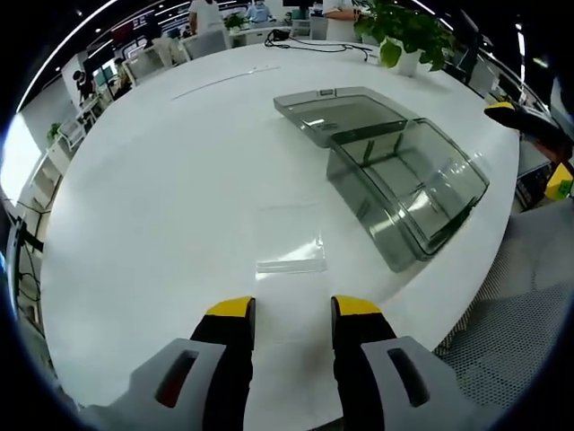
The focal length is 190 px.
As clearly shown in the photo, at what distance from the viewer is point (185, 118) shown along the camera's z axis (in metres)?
0.251

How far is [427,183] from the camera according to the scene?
17.3cm

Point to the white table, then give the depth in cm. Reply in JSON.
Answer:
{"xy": [161, 197], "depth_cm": 16.8}

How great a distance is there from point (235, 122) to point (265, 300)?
0.733 feet

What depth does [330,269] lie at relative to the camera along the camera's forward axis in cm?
13.2

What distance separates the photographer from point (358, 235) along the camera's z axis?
0.477 feet

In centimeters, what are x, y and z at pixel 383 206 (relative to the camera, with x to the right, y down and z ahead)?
(5.8, -0.5, 11.0)

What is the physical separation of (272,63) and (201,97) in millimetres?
250

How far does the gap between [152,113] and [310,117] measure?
1.190ft

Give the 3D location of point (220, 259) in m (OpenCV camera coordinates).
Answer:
(-0.055, 0.034, 0.137)

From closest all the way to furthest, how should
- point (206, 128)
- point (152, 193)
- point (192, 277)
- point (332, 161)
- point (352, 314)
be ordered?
1. point (352, 314)
2. point (192, 277)
3. point (332, 161)
4. point (152, 193)
5. point (206, 128)

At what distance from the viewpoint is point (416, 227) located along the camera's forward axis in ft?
0.480

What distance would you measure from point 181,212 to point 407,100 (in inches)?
18.01

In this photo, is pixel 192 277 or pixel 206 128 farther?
pixel 206 128

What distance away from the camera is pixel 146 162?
20.1 centimetres

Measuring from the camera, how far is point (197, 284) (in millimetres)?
126

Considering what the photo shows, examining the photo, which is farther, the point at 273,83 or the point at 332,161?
the point at 273,83

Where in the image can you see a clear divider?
(290,265)

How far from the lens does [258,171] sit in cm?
18.1
